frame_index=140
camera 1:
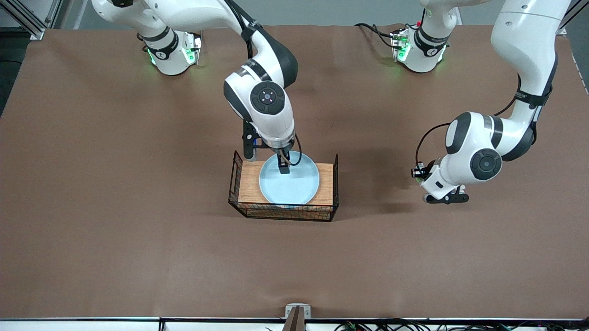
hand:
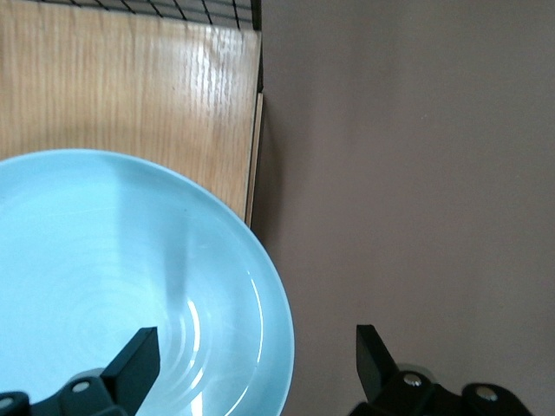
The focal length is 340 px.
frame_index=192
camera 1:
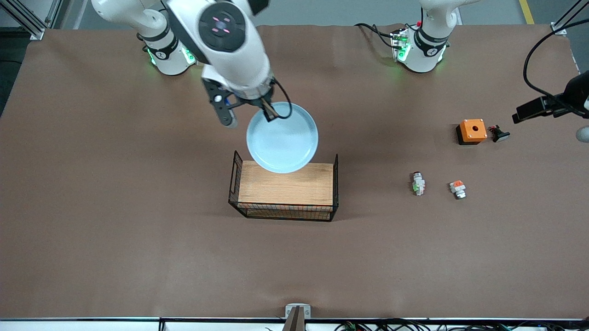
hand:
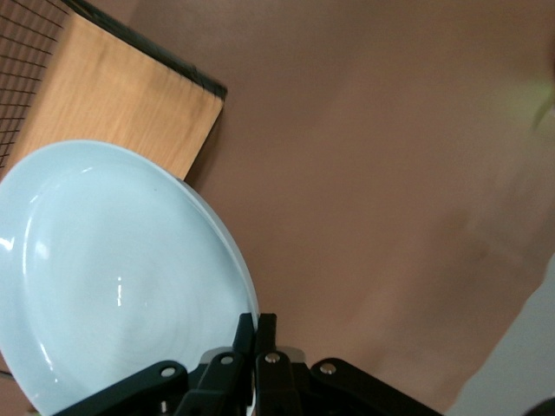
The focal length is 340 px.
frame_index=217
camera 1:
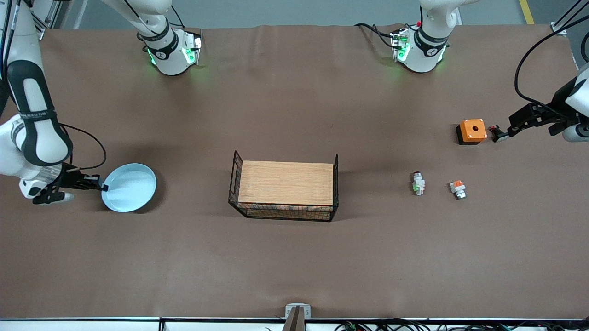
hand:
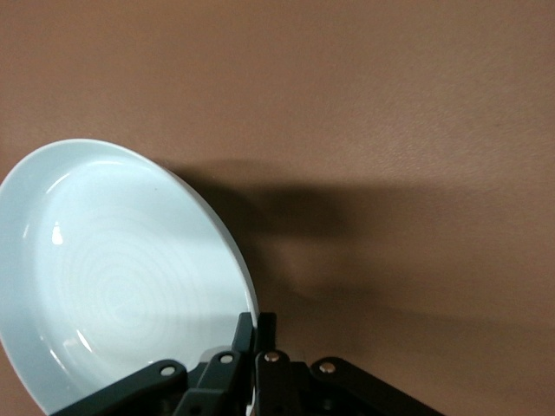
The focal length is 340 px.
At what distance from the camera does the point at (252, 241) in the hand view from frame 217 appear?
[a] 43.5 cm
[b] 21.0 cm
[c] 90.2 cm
b
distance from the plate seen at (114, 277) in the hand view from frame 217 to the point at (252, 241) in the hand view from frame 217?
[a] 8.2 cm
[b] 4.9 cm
a
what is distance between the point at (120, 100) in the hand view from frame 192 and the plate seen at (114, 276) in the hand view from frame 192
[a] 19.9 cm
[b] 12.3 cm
a
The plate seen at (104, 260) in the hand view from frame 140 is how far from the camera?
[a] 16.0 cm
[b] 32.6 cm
a
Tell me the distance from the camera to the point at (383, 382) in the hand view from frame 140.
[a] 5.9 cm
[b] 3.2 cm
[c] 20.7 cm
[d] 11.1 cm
d
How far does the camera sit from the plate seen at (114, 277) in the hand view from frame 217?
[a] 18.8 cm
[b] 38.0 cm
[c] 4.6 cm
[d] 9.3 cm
a
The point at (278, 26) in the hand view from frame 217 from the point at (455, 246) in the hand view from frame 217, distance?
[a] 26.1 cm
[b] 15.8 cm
b
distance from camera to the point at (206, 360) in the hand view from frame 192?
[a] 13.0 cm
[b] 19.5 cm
a
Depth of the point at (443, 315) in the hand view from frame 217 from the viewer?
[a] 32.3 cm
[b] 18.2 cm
b
